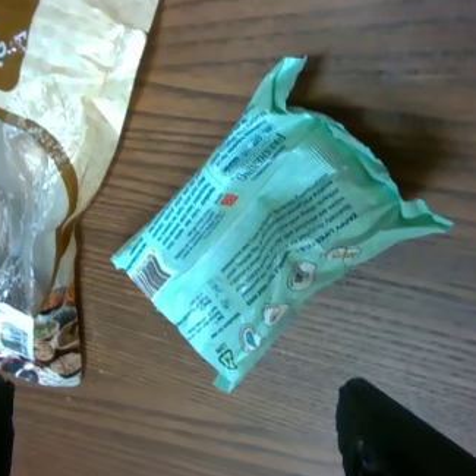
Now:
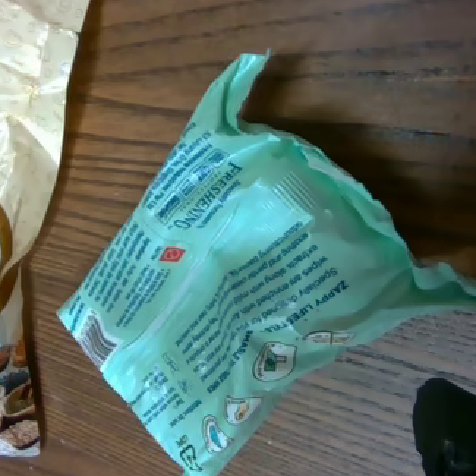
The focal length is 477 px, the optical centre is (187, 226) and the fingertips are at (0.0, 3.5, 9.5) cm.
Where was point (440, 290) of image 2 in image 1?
[417, 218]
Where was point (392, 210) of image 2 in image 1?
[388, 165]
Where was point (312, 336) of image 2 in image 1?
[332, 251]
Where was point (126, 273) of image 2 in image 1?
[190, 215]
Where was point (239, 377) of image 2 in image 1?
[277, 286]
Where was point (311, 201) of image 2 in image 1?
[334, 159]
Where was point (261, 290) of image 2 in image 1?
[297, 221]
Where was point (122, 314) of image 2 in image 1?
[181, 248]
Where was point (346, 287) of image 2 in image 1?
[356, 217]
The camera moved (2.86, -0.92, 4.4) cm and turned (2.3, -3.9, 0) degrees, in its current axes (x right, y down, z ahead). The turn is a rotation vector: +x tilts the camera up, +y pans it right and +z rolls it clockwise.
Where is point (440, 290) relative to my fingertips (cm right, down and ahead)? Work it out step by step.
Match in image 1: (417, 218)
Lens distortion: small
Corrected for the turn = (417, 218) rotated by (-2.3, 3.9, 0) degrees = (458, 237)
Disparity in y = 237 - 290 = -53 px
Pixels from centre = 237 - 226 = 11 px
Depth = (focal length · move down - pixels from centre · move ahead) / disparity = (477 · (-0.92) - 11 · 4.4) / (-53) = (-438.84 - 48.4) / (-53) = -487.24 / (-53) = 9.2 cm
Right of the camera = (x - centre x) · depth / focal length = (440 - 187) · 9.2 / 477 = 4.9 cm
Down from the camera = (y - centre y) · depth / focal length = (290 - 226) · 9.2 / 477 = 1.2 cm
From the fingertips = (right, down, depth) - fingertips = (4.9, 1.2, 9.2) - (0.0, 3.5, 9.5) = (4.9, -2.3, -0.3) cm
Between the fingers? no
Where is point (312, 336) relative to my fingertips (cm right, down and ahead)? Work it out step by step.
Match in image 1: (332, 251)
Lens distortion: small
Corrected for the turn = (332, 251) rotated by (-2.3, 3.9, 0) degrees = (369, 271)
Disparity in y = 271 - 336 = -65 px
Pixels from centre = 271 - 226 = 45 px
Depth = (focal length · move down - pixels from centre · move ahead) / disparity = (477 · (-0.92) - 45 · 4.4) / (-65) = (-438.84 - 198) / (-65) = -636.84 / (-65) = 9.8 cm
Right of the camera = (x - centre x) · depth / focal length = (312 - 187) · 9.8 / 477 = 2.6 cm
Down from the camera = (y - centre y) · depth / focal length = (336 - 226) · 9.8 / 477 = 2.3 cm
From the fingertips = (right, down, depth) - fingertips = (2.6, 2.3, 9.8) - (0.0, 3.5, 9.5) = (2.6, -1.2, 0.3) cm
Between the fingers? maybe
